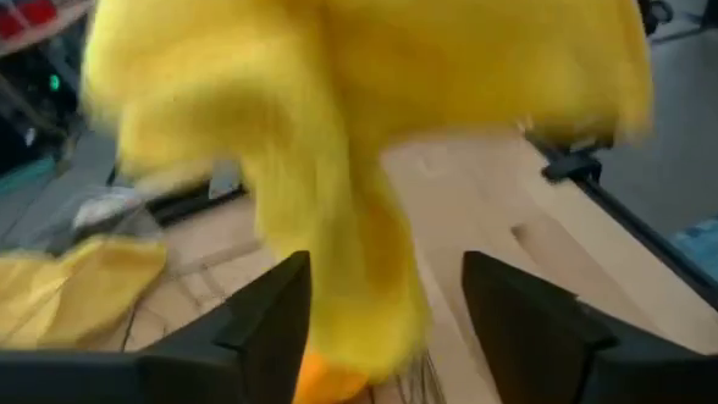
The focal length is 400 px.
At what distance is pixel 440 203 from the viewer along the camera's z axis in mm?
496

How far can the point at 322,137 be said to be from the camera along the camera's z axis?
0.127m

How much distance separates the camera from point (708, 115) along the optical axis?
1708 mm

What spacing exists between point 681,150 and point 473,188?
160.4cm

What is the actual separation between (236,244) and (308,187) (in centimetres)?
45.3

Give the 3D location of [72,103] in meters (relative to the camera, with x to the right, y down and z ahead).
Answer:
(-3.381, -1.168, 4.578)

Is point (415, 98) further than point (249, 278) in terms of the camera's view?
No

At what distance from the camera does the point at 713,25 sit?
7.515ft

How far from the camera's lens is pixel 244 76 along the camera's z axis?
0.411 ft

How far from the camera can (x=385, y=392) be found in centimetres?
33.9

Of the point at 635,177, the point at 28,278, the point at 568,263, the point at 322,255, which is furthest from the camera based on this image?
the point at 635,177

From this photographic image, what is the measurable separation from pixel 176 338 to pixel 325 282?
0.083 meters

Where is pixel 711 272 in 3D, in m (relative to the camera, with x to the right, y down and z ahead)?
(0.299, 0.060, 0.337)

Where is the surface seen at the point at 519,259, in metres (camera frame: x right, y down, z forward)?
(0.162, 0.058, 0.402)

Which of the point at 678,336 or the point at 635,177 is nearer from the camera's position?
the point at 678,336

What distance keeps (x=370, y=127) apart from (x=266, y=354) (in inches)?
3.69

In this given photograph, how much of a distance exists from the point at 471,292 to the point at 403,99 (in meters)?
0.074

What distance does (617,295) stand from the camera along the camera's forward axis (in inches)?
13.59

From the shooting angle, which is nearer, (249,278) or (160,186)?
(249,278)

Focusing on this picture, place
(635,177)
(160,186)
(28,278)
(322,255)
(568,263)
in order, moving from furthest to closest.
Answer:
(635,177) > (160,186) > (28,278) > (568,263) > (322,255)

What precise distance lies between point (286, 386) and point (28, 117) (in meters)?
5.351

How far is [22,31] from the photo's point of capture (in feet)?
13.508

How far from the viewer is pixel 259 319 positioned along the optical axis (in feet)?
0.225
